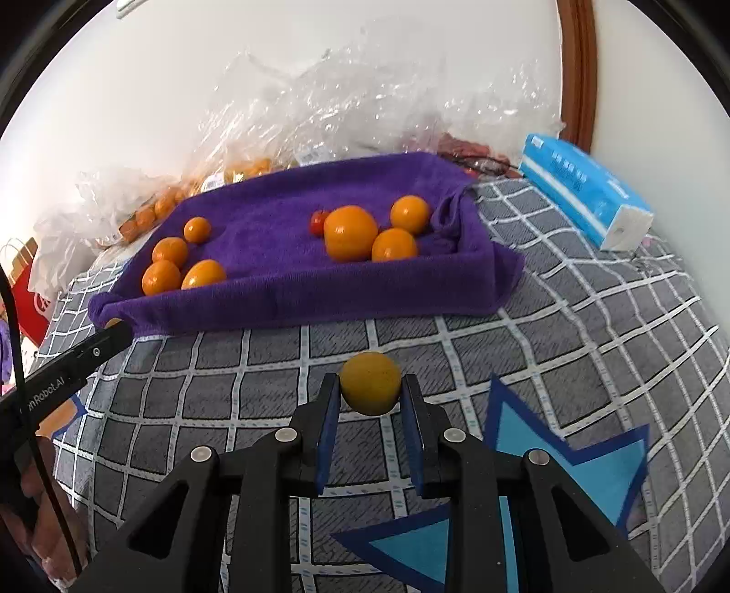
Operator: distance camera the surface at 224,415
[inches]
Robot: approx. 5.5 inches
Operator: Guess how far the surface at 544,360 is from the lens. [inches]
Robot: approx. 5.3 inches
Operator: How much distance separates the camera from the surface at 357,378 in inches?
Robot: approx. 4.2 inches
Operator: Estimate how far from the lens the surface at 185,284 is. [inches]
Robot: approx. 7.2 inches
